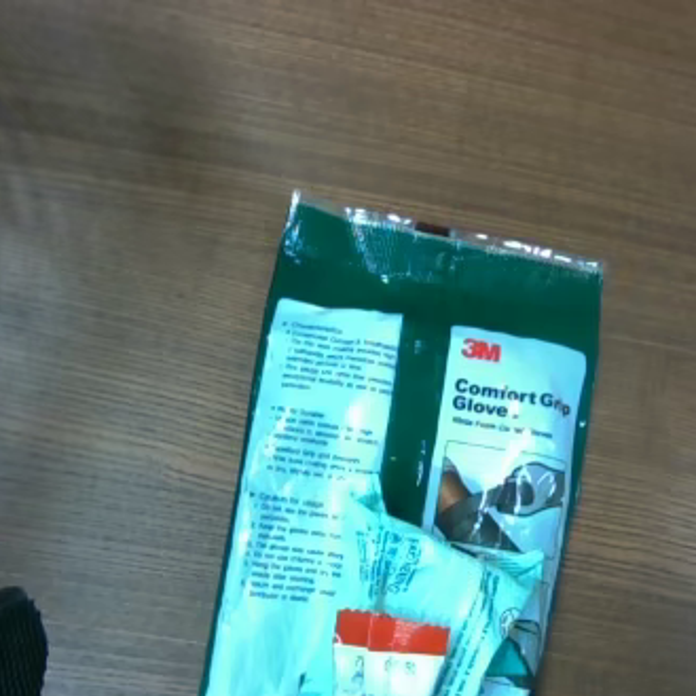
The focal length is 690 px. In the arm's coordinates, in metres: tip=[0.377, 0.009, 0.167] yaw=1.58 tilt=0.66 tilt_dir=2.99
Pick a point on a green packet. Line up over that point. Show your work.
Green packet: pixel (422, 487)
Going straight down, the gripper lands at: (350, 558)
Offset right in the picture ≈ 0.027 m
Offset up in the picture ≈ 0.027 m
Picture right, in the arm's axes = (cos(yaw), sin(yaw)) = (cos(1.58), sin(1.58)) = (-0.009, 1.000)
Picture up, in the arm's axes = (-sin(yaw), cos(yaw)) = (-1.000, -0.009)
Move = offset right * picture right + offset up * picture up = 0.027 * (-0.009, 1.000) + 0.027 * (-1.000, -0.009) = (-0.027, 0.027) m
Goal = tip + move = (0.377, 0.009) + (-0.027, 0.027) = (0.350, 0.036) m
Distance to move = sqrt((-0.027)^2 + 0.027^2) = 0.038 m
Lined up to begin with (within 0.02 m)? 0.038 >= 0.02, so no
